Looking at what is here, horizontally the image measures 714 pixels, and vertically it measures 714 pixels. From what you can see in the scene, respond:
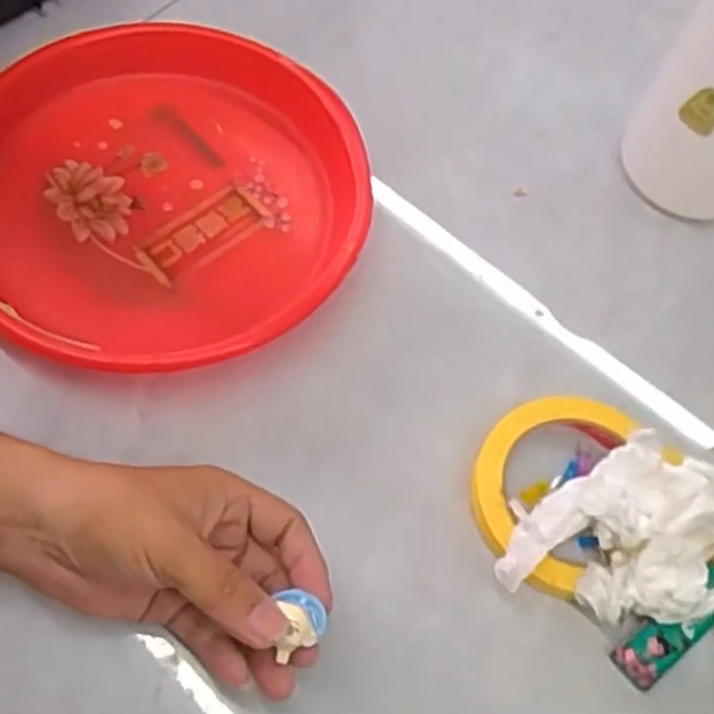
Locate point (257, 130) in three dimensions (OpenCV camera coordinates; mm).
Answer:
(-66, -148, 564)

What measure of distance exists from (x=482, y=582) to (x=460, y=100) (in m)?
0.322

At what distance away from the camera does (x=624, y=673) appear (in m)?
0.447

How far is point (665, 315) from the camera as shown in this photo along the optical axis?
1.780 feet

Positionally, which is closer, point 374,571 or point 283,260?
point 374,571

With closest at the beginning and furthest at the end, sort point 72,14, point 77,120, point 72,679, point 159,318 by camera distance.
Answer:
point 72,679 < point 159,318 < point 77,120 < point 72,14

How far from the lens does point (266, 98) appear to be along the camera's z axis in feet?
1.855

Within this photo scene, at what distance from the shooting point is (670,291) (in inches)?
21.63

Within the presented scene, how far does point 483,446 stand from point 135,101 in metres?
0.315

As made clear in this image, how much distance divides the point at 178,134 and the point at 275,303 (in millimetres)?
157

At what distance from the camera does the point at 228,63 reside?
1.868 feet

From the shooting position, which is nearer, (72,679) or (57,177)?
(72,679)

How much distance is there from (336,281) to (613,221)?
0.638 feet

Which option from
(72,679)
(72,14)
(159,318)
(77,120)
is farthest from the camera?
(72,14)

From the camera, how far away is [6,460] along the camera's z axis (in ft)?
1.249

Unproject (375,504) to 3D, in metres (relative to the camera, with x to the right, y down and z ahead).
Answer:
(0.008, 0.078, 0.468)

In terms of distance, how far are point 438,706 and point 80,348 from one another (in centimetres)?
25.5

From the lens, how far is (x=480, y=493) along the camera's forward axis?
1.540 feet

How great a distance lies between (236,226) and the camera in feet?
1.759

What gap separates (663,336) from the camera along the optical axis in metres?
0.537

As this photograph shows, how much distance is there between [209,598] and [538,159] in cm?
36.7

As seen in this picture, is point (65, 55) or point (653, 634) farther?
point (65, 55)

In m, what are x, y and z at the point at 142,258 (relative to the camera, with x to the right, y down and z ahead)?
(-0.131, -0.060, 0.516)
